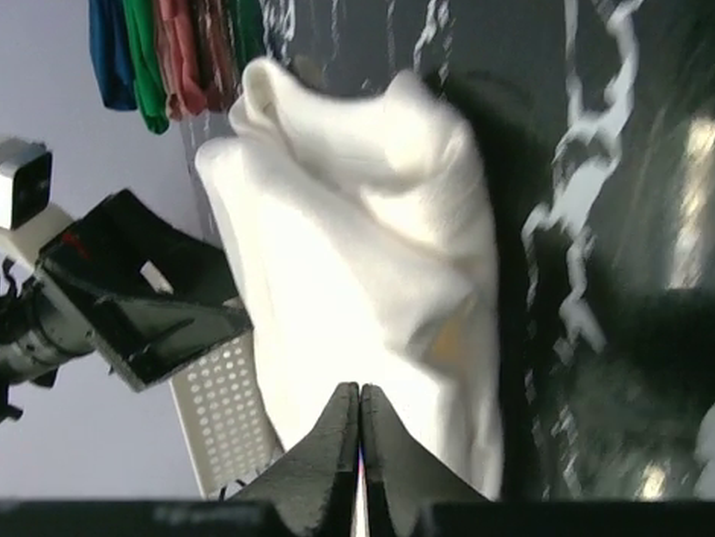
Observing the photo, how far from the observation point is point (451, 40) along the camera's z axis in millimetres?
150

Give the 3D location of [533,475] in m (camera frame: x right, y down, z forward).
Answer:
(0.048, 0.056, 0.157)

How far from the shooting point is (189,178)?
829 millimetres

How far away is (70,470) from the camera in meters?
0.903

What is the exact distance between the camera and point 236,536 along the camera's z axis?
0.105 ft

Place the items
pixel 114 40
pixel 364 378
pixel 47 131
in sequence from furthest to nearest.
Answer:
pixel 47 131 > pixel 114 40 > pixel 364 378

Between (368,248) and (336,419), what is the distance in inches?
2.46

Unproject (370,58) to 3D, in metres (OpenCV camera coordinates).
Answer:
(0.004, -0.067, 0.195)

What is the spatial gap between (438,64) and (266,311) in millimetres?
192

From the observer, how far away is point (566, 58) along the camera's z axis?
114mm

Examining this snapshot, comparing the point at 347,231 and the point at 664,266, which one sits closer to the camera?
the point at 664,266

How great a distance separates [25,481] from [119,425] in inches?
6.25

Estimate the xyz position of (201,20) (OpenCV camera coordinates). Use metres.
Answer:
(-0.116, -0.183, 0.456)

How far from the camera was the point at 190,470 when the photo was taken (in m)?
0.986

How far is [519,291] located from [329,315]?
6.8 centimetres

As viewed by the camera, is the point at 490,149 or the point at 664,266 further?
the point at 490,149

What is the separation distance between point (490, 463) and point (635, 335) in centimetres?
6.2

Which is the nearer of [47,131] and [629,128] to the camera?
[629,128]

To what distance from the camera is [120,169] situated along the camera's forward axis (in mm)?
796

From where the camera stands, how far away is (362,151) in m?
0.207

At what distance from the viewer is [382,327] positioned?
5.89 inches

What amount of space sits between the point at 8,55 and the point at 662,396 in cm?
80.7

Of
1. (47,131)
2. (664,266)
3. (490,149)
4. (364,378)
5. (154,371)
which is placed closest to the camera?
(664,266)
